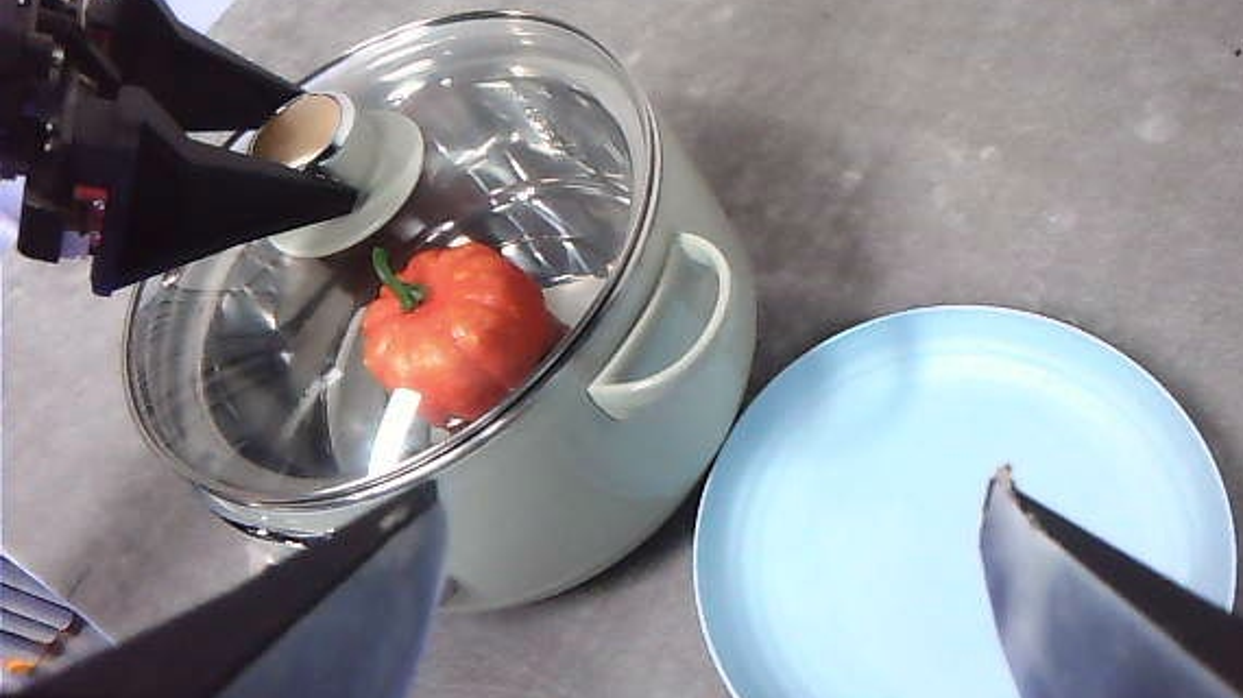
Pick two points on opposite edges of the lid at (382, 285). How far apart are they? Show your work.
Actual span: about 22.8 cm
Edges: (216, 491), (584, 37)
Span in pixels = sqrt((584 - 216)^2 + (491 - 37)^2) = 584 px
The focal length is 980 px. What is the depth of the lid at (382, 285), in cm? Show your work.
Depth = focal length * actual span / span in pixels = 980 * 22.8 / 584 = 38.3 cm
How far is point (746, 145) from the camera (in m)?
0.549
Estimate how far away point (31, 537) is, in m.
0.578
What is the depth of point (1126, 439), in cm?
38.2
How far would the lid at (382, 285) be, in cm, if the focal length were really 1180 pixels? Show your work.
Depth = focal length * actual span / span in pixels = 1180 * 22.8 / 584 = 46.1 cm
